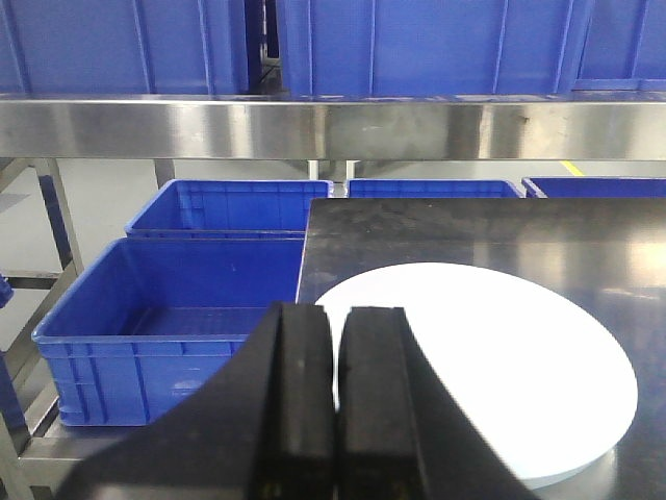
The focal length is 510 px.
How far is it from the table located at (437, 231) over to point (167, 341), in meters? 0.440 meters
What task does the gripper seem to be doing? Handling a white dish
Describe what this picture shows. A dark two-fingered gripper is at a round white dish on a shiny metal surface, with blue plastic bins and metal shelving around it.
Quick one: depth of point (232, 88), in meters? 0.546 meters
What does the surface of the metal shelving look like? It is smooth and shiny, with soft reflections.
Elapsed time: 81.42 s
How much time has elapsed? 81.42 s
